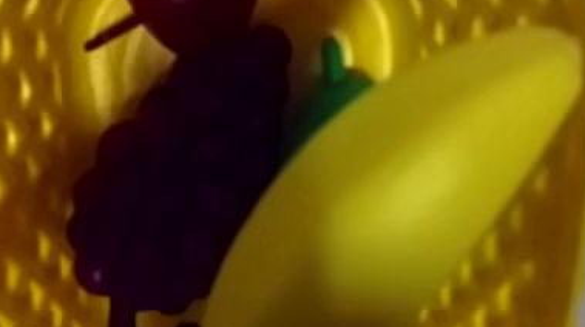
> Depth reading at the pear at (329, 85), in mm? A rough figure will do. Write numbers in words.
two hundred twenty-two millimetres
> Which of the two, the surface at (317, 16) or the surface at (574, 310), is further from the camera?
the surface at (317, 16)
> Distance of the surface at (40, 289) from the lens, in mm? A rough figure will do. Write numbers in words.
one hundred eighty-two millimetres
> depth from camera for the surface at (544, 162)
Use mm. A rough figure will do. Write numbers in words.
one hundred seventy-one millimetres
